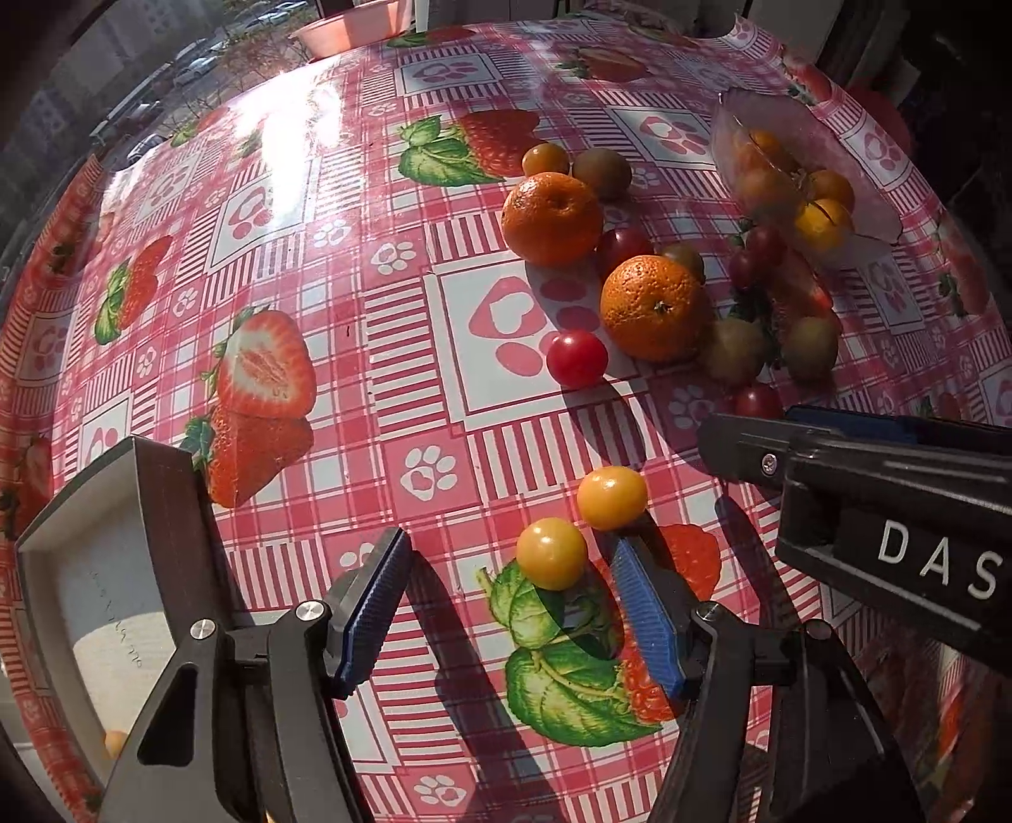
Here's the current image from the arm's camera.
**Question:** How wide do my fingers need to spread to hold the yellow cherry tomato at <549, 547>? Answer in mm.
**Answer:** Approximately 21 mm

